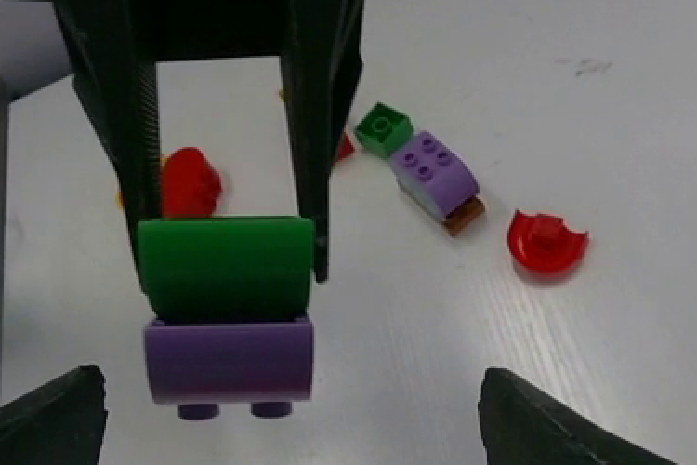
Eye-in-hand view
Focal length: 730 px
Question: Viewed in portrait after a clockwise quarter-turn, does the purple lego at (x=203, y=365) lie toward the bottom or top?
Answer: top

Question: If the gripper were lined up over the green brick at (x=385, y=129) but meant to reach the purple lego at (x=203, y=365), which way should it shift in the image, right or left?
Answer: left

